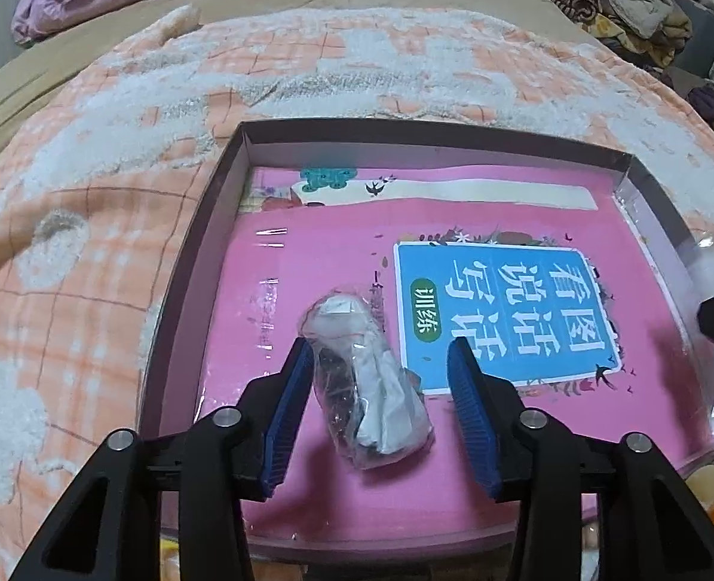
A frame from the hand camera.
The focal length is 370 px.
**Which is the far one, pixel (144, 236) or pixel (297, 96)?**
pixel (297, 96)

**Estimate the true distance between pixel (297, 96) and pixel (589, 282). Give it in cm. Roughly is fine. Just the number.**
28

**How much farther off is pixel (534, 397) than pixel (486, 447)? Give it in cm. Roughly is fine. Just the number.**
8

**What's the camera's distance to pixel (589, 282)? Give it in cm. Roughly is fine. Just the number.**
19

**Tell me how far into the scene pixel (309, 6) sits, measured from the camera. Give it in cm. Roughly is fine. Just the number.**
54

